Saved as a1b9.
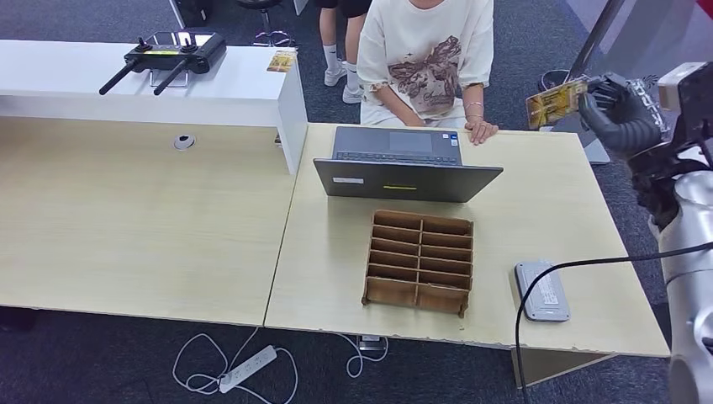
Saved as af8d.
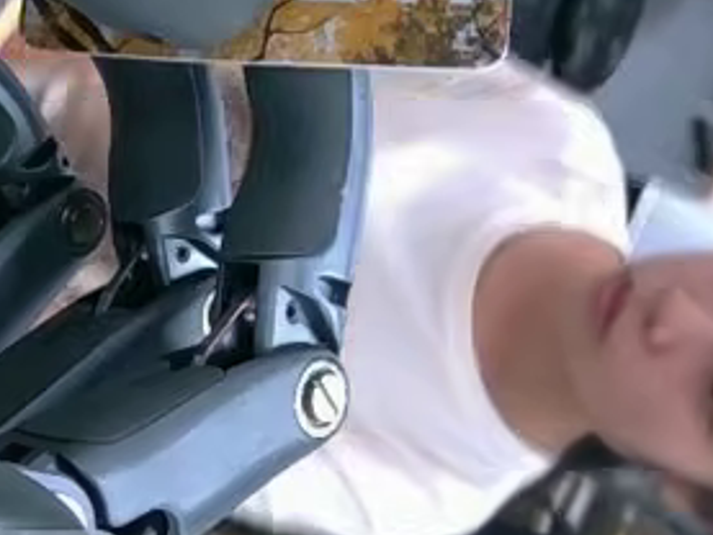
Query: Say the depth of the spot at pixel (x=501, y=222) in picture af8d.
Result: It's 83.8cm away.
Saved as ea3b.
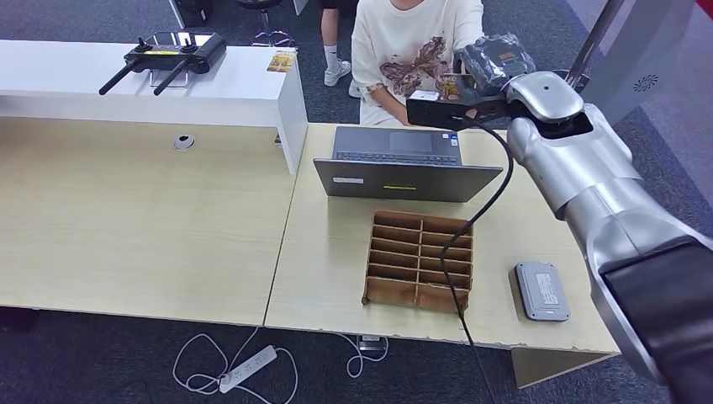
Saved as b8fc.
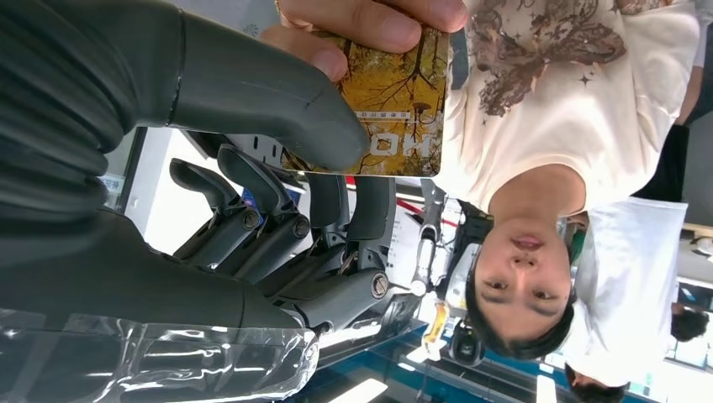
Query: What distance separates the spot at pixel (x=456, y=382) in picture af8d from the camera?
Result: Somewhere near 83.4cm.
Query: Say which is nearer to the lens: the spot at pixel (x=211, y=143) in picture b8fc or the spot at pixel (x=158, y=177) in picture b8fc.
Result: Looks like the spot at pixel (x=211, y=143) in picture b8fc.
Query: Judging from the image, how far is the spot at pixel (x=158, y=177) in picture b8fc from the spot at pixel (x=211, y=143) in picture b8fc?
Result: 197.1cm or so.
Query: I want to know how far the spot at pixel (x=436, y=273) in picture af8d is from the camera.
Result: About 84.0cm from the camera.
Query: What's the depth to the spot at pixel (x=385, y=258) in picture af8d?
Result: 85.2cm or so.
